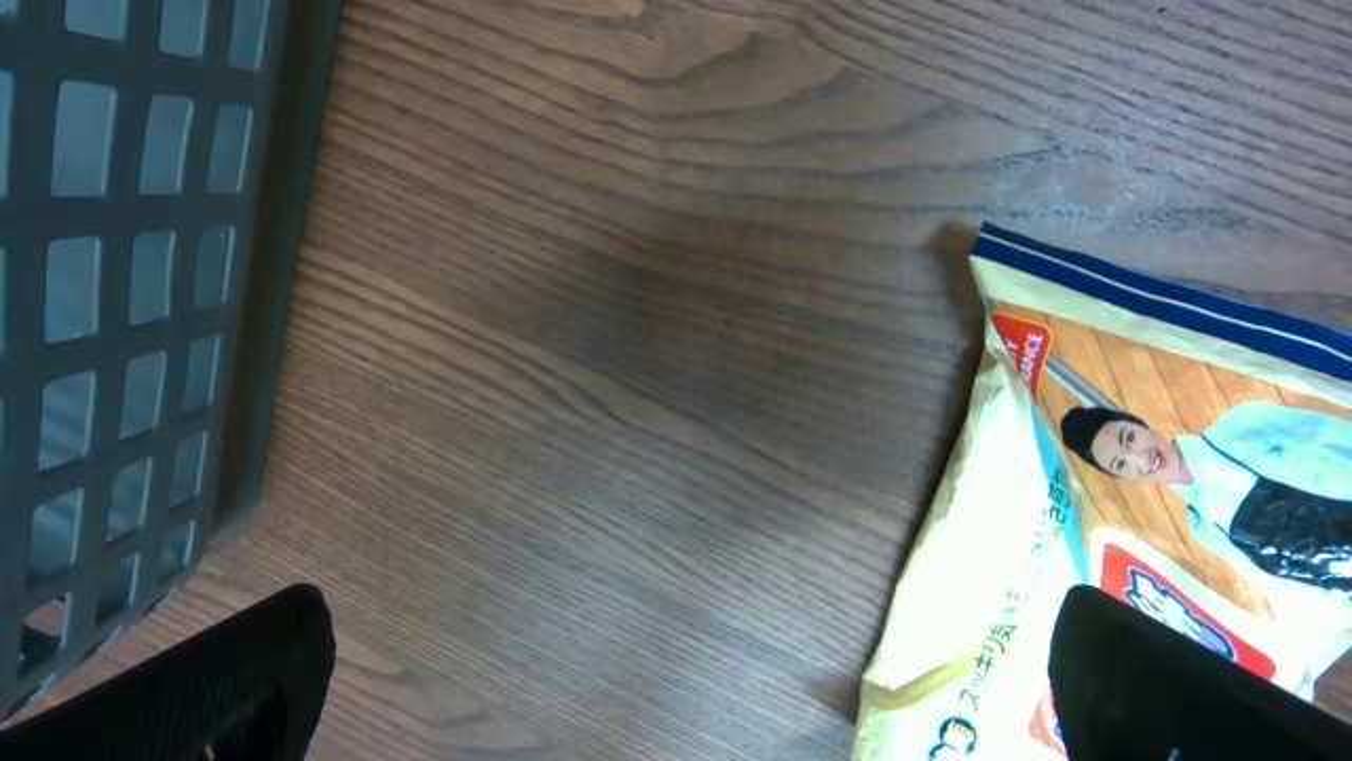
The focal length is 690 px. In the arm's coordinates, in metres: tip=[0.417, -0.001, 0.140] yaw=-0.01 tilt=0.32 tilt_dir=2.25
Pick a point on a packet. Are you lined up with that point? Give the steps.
Packet: pixel (1148, 476)
Where the gripper would land: (765, 393)
Gap right in the picture ≈ 0.118 m
Gap up in the picture ≈ -0.018 m
Picture right, in the arm's axes = (cos(yaw), sin(yaw)) = (cos(-0.01), sin(-0.01)) = (1.000, -0.010)
Picture up, in the arm's axes = (-sin(yaw), cos(yaw)) = (0.010, 1.000)
Move = gap right × picture right + gap up × picture up = 0.118 × (1.000, -0.010) + (-0.018) × (0.010, 1.000) = (0.118, -0.019) m
Goal = tip + move = (0.417, -0.001) + (0.118, -0.019) = (0.535, -0.020) m
Length of the move = √(0.118² + (-0.019)²) = 0.120 m
Lined up (within 0.02 m)? 0.120 ≥ 0.02, so no
